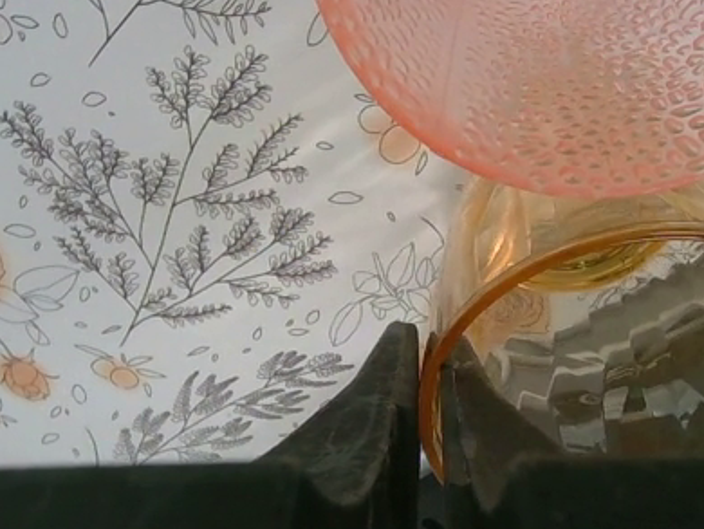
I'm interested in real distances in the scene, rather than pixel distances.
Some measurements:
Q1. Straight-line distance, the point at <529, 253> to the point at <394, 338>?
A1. 3.1 centimetres.

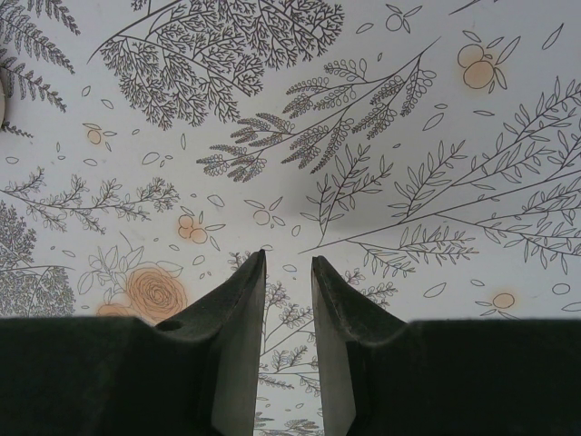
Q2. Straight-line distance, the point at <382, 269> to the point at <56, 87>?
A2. 18.1 centimetres.

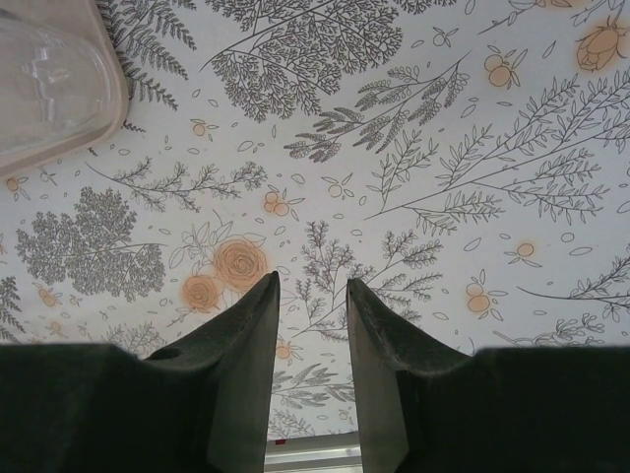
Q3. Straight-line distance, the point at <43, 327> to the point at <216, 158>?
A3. 22.7 centimetres.

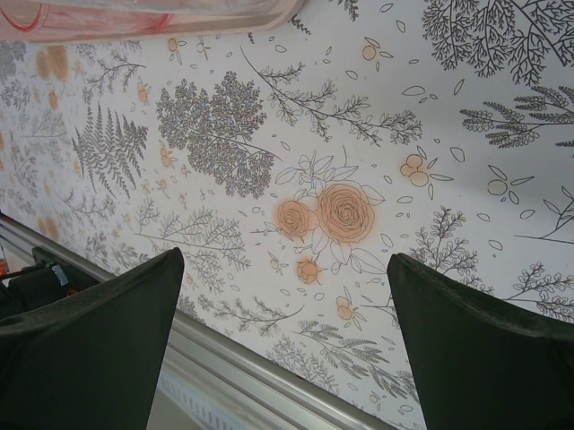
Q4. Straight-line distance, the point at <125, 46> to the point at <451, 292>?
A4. 32.7 centimetres.

